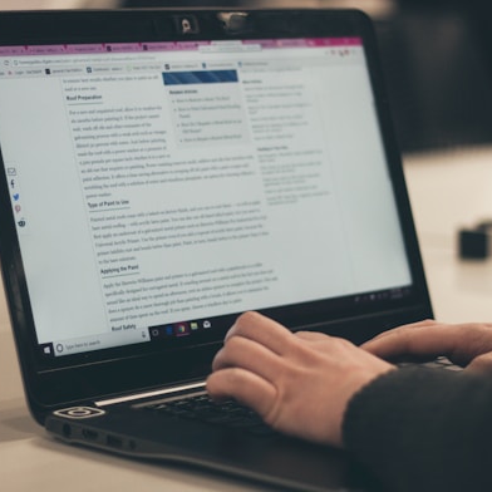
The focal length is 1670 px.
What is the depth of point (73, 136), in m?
1.248
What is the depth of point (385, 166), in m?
1.421
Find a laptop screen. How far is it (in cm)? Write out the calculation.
Location: (193, 183)
Edge pixels: (9, 183), (393, 191)
Span in the image = sqrt((393 - 9)^2 + (191 - 183)^2) = 384 px
True span ≈ 29.7 cm
Distance = focal length * true span / span in the image = 1670 * 29.7 / 384 = 129.2 cm
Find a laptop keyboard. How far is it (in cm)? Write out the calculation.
Location: (239, 411)
Edge pixels: (143, 408), (459, 368)
Span in the image = sqrt((459 - 143)^2 + (408 - 368)^2) = 319 px
True span ≈ 21.8 cm
Distance = focal length * true span / span in the image = 1670 * 21.8 / 319 = 114.1 cm
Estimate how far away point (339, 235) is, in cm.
137.1
